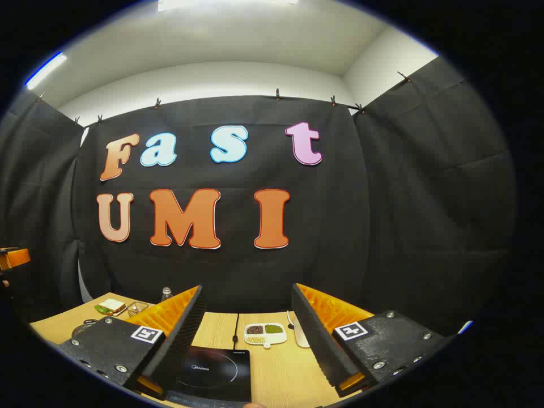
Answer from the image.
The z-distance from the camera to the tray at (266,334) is 50.2 cm.
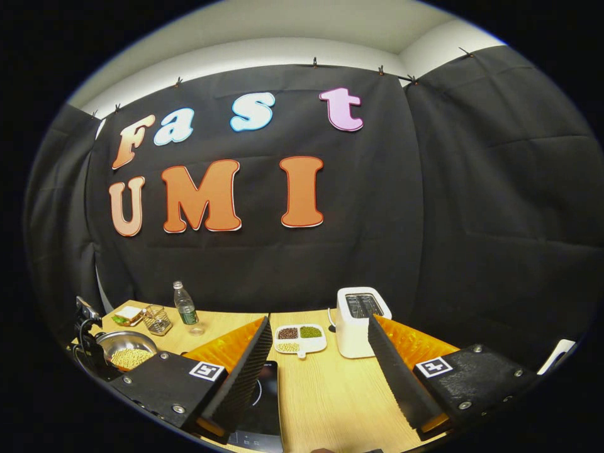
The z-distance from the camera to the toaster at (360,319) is 37.4 cm.
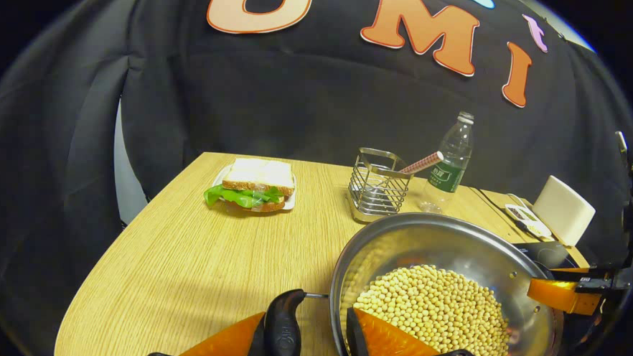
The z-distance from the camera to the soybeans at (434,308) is 18.6 cm.
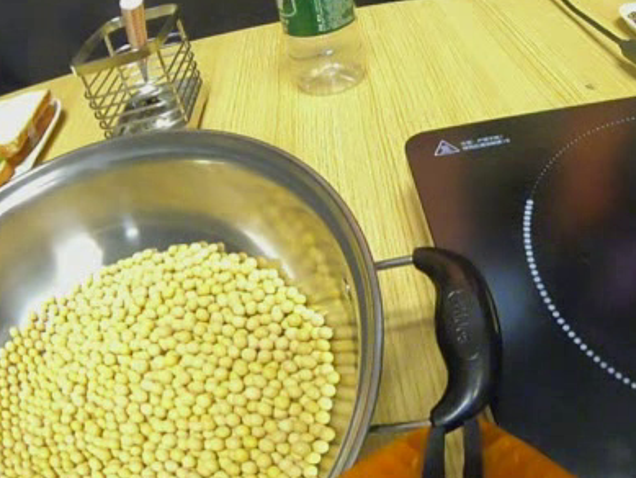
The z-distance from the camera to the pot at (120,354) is 26.4 cm.
